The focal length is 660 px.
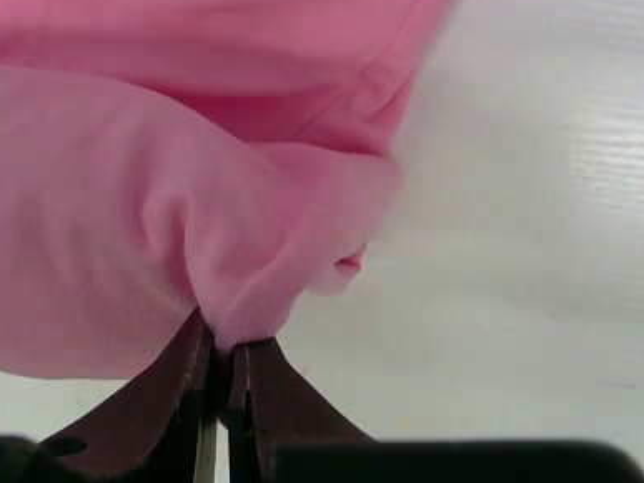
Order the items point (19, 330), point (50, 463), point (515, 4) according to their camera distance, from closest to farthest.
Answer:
point (50, 463), point (19, 330), point (515, 4)

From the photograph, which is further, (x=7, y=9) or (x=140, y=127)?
(x=7, y=9)

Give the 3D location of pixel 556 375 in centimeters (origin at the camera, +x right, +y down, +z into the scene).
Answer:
(9.9, 5.7, 29.0)

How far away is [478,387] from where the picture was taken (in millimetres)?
301

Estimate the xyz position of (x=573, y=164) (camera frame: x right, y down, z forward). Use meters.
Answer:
(0.091, -0.028, 0.248)

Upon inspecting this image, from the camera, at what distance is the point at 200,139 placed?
0.573 ft

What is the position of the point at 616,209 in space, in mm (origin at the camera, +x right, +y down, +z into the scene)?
(107, -12, 253)

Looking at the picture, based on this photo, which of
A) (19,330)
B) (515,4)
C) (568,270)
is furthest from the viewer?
(568,270)

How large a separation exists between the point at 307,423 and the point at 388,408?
24.3 cm

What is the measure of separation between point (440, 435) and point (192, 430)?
258 mm

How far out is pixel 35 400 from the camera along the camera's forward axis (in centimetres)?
36.5

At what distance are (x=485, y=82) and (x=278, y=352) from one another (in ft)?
0.532

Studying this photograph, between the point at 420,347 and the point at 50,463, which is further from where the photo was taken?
the point at 420,347

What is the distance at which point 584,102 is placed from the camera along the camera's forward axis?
0.781ft

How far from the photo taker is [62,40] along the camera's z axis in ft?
0.793

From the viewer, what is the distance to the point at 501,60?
236 millimetres

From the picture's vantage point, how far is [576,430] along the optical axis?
300 millimetres

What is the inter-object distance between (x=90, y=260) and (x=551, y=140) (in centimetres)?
17.0

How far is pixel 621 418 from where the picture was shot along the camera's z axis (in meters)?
0.293

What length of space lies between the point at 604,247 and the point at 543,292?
29 mm

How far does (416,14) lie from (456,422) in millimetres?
185

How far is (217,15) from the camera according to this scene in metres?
0.231

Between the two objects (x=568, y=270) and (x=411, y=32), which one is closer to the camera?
(x=411, y=32)
